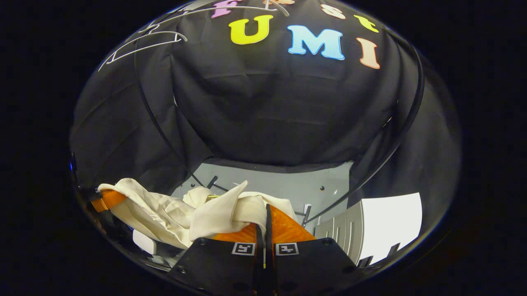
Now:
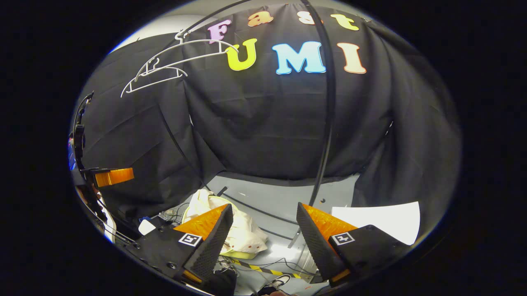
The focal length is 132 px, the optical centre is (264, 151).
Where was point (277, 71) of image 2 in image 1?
[289, 50]
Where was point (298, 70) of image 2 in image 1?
[314, 52]
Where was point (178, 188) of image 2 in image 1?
[161, 181]
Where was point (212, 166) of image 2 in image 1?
[197, 152]
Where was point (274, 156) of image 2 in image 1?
[272, 141]
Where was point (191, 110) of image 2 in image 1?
[175, 87]
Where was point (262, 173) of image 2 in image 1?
[256, 160]
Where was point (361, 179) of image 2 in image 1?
[356, 166]
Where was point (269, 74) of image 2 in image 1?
[280, 52]
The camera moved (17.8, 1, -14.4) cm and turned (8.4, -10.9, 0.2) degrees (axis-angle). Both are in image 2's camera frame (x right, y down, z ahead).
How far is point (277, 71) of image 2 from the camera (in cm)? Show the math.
In image 1: (289, 50)
Lens distortion: too large to triangulate
Estimated depth ~ 75.9 cm
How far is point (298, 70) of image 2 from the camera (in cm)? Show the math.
In image 1: (314, 52)
Lens distortion: too large to triangulate
Estimated depth ~ 70.7 cm
